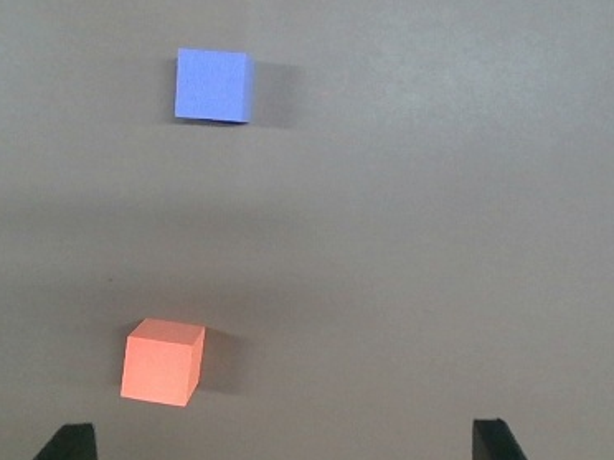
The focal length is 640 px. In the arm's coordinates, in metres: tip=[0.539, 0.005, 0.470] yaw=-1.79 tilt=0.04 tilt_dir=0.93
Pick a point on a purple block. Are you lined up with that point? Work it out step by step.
Purple block: pixel (210, 83)
Where the gripper would land: (327, 212)
Error right in the picture ~ -0.100 m
Error up in the picture ~ 0.123 m
Picture right, in the arm's axes = (cos(yaw), sin(yaw)) = (cos(-1.79), sin(-1.79)) = (-0.217, -0.976)
Picture up, in the arm's axes = (-sin(yaw), cos(yaw)) = (0.976, -0.217)
Move = error right * picture right + error up * picture up = -0.100 * (-0.217, -0.976) + 0.123 * (0.976, -0.217) = (0.142, 0.071) m
New position = tip + move = (0.539, 0.005) + (0.142, 0.071) = (0.681, 0.076) m
Distance to move = sqrt(0.142**2 + 0.071**2) = 0.159 m
Lined up (within 0.02 m)? 0.159 >= 0.02, so no
